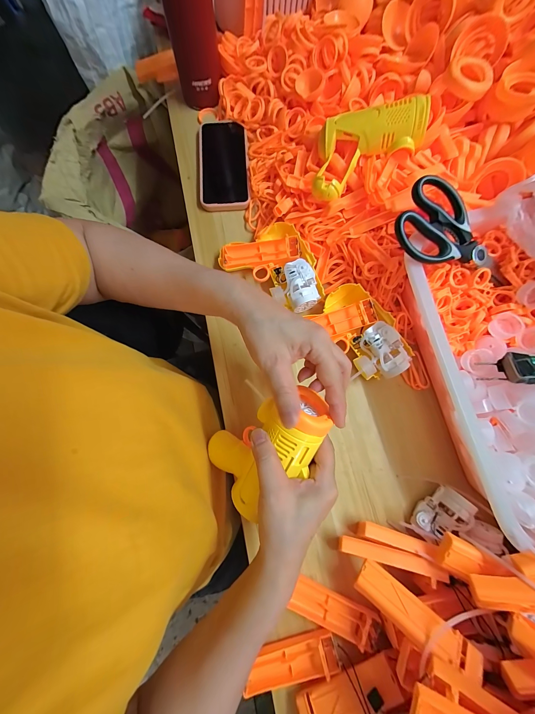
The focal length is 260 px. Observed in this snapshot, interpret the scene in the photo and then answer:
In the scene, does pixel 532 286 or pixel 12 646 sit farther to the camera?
pixel 532 286

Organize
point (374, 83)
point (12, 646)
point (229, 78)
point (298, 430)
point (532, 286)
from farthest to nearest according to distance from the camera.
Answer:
point (229, 78)
point (374, 83)
point (532, 286)
point (298, 430)
point (12, 646)

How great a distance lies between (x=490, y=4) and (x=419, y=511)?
0.622 meters

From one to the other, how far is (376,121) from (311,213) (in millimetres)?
124

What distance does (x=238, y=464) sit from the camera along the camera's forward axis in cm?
28.6

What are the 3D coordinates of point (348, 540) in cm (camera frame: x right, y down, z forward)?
(9.4, 21.2, 29.5)

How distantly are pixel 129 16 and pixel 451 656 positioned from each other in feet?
3.558

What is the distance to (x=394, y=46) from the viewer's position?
377mm

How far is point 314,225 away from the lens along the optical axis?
360mm

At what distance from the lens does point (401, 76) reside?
36.1 centimetres

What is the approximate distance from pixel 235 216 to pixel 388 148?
0.751 ft

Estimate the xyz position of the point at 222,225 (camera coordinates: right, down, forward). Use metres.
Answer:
(-0.076, -0.219, 0.428)

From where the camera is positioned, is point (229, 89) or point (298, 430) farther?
point (229, 89)

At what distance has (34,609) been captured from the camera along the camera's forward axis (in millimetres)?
134

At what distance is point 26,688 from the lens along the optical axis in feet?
0.404

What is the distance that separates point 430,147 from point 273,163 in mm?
216

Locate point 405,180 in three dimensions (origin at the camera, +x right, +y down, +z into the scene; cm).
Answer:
(17.4, -22.4, 32.4)

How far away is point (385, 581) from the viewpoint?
0.265m

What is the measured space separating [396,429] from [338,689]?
27.9 centimetres

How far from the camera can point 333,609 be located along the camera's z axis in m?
0.297

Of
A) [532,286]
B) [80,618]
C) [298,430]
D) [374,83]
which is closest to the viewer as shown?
[80,618]

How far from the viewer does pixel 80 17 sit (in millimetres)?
479

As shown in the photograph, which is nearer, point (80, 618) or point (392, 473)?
point (80, 618)
